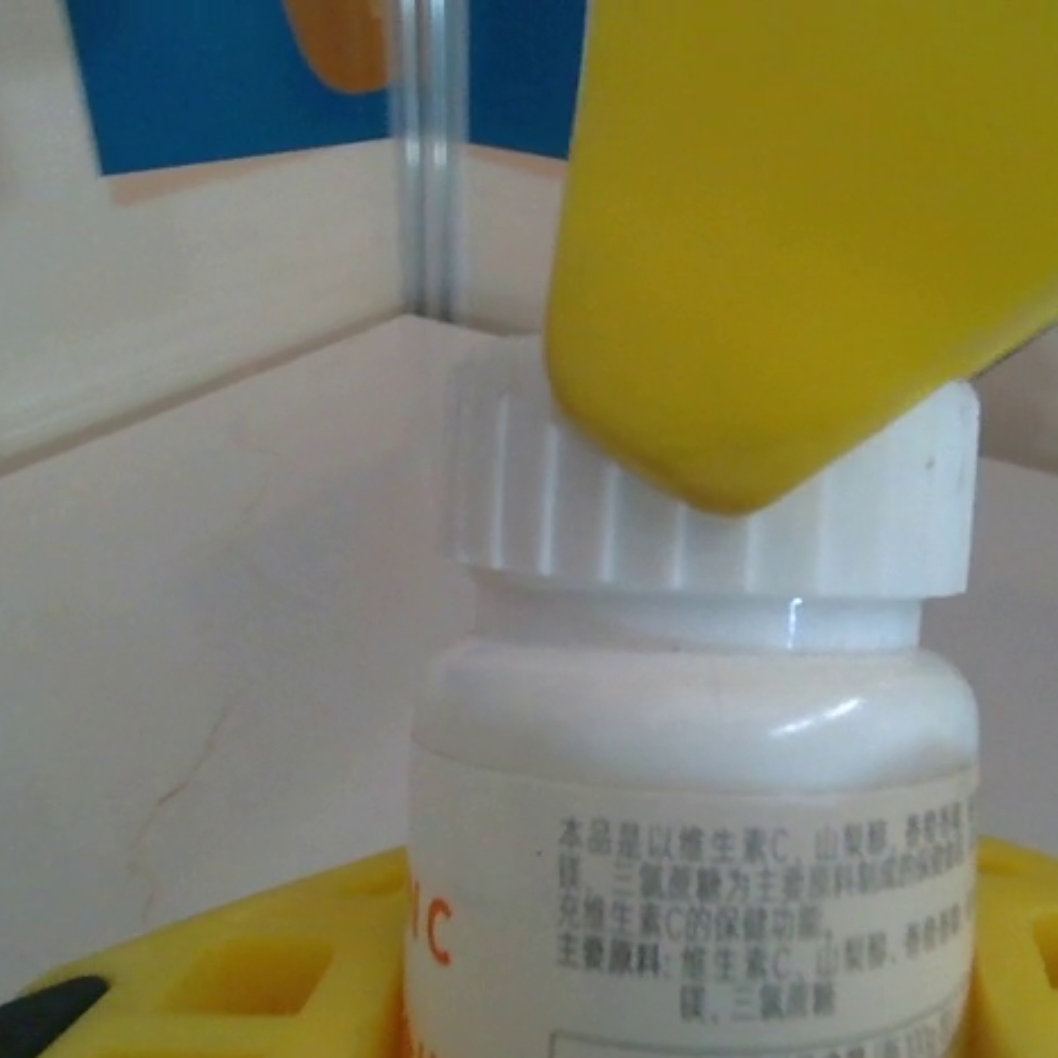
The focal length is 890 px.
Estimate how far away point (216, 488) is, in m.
0.450
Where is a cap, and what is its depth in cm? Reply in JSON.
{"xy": [540, 504], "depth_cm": 5.8}
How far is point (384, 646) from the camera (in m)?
0.361
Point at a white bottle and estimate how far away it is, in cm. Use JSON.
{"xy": [692, 850], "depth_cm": 5.2}
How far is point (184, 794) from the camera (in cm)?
28.7
